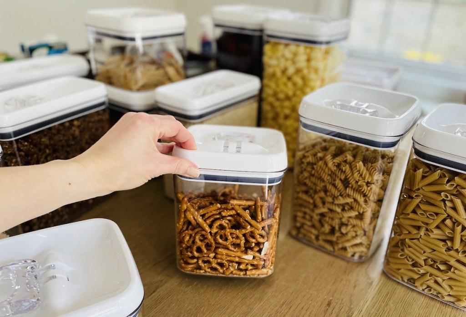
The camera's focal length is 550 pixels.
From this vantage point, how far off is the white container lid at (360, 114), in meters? 0.618 meters
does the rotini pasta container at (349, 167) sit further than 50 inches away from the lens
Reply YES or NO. NO
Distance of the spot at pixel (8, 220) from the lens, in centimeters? 51.6 centimeters
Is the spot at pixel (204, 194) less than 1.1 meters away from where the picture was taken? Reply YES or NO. YES
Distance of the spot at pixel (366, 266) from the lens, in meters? 0.679 meters
